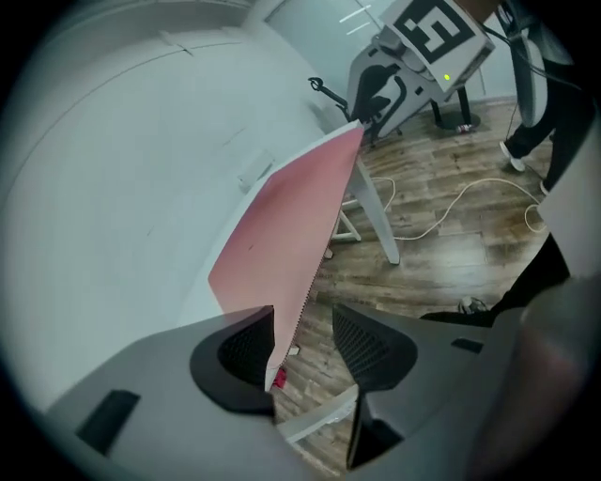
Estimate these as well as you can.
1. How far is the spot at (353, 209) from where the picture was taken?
1202 millimetres from the camera.
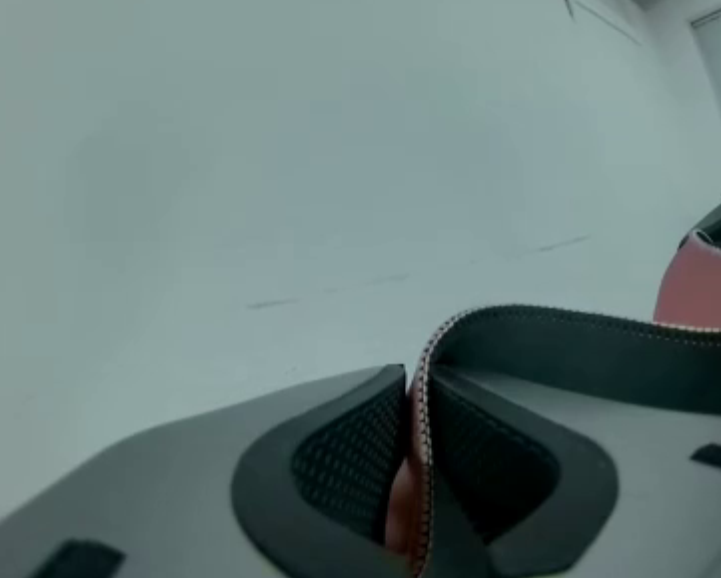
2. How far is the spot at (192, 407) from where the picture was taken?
513 millimetres from the camera.
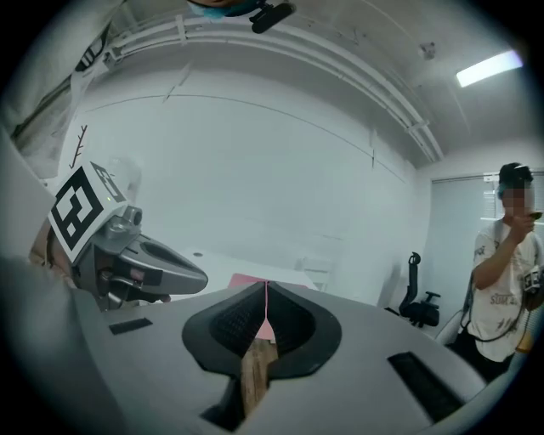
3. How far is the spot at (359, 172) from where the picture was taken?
1214 millimetres from the camera.
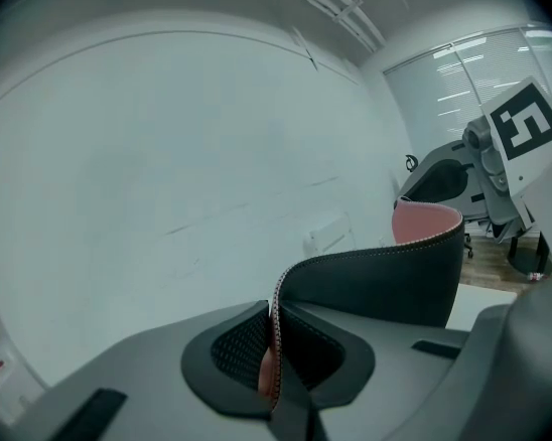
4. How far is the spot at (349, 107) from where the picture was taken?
1151 millimetres from the camera.
